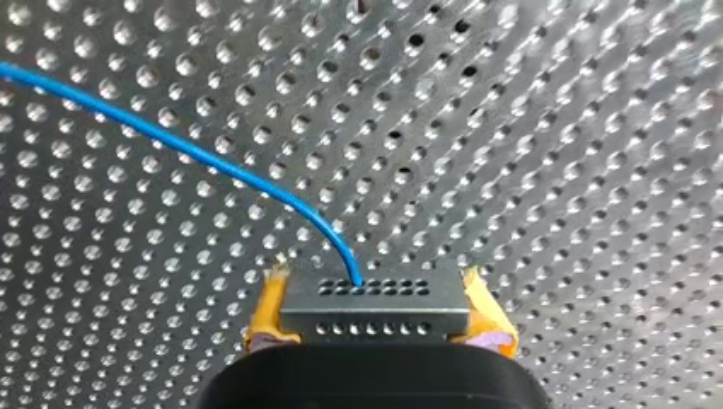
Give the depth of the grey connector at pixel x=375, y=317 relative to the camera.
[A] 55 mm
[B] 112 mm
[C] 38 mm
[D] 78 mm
B
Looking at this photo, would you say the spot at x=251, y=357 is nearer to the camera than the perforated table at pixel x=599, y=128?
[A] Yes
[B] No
A
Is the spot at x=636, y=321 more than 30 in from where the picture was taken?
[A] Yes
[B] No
B
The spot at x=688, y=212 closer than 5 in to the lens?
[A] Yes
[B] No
B
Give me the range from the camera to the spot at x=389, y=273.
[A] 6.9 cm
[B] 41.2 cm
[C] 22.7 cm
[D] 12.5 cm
D
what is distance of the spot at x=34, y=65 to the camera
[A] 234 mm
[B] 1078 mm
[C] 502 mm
A
